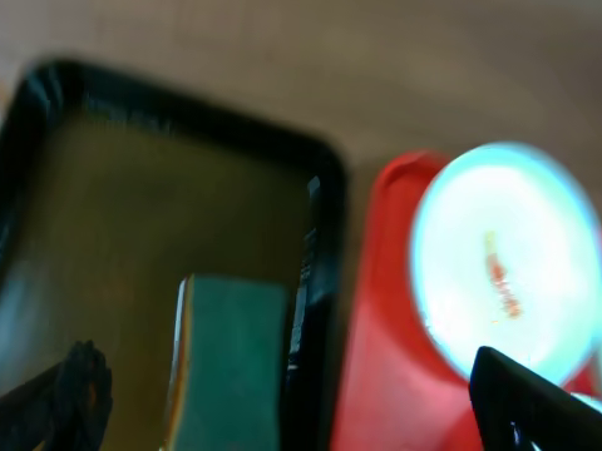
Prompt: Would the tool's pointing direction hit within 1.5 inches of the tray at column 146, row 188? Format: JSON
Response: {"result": false}

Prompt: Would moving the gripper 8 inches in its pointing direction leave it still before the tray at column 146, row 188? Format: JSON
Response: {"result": false}

